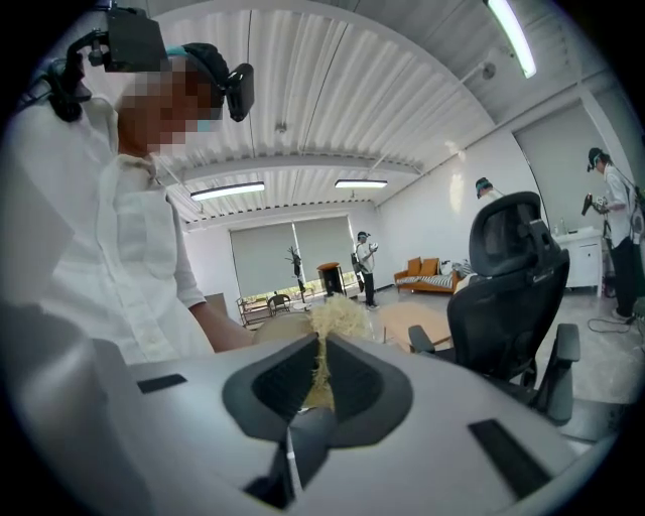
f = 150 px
In this image, the depth of the spot at pixel 393,271 is roughly 4.34 metres.
Between the spot at pixel 309,249 and the spot at pixel 402,149, the one that lies farther from the camera is the spot at pixel 309,249.
The camera sees the spot at pixel 245,335 at a depth of 0.29 metres.
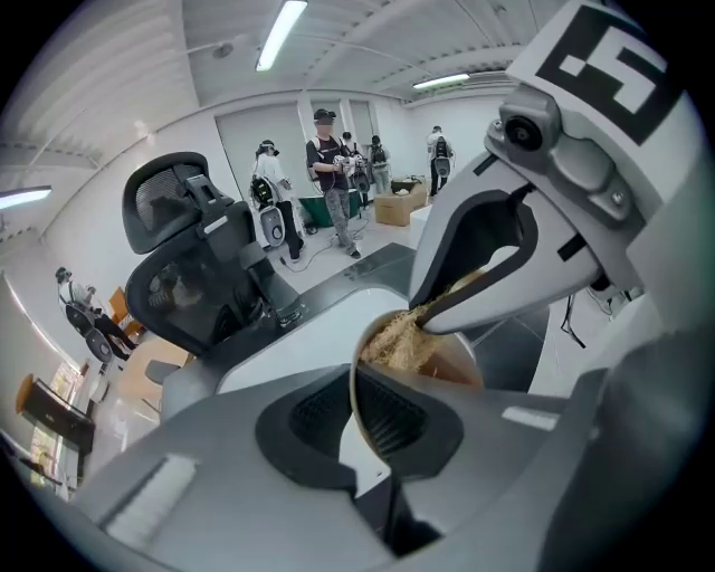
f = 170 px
In this image, the depth of the spot at pixel 228,318 is roughly 0.48 metres.
Between the spot at pixel 209,189 and the spot at pixel 308,241, the one that lies farther from the camera is the spot at pixel 308,241.
The camera sees the spot at pixel 198,329 at a depth of 0.33 metres.
